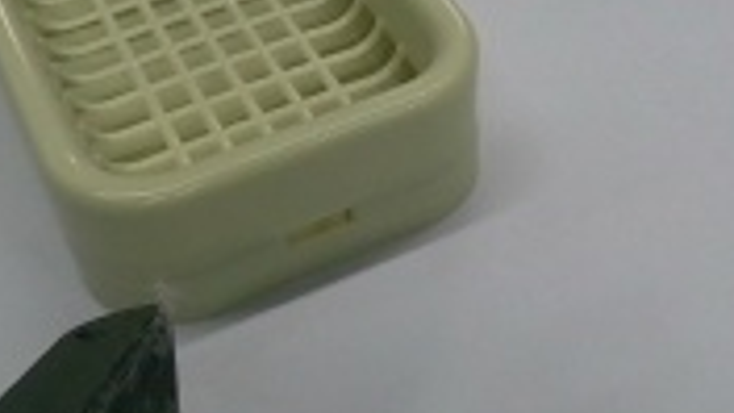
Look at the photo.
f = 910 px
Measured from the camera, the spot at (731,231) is 7.2 in away.
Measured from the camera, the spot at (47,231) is 7.5 in away.
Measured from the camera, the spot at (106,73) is 7.8 in away.
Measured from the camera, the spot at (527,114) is 8.2 in away.
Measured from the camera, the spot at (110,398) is 3.1 in away.
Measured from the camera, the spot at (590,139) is 7.9 in away.
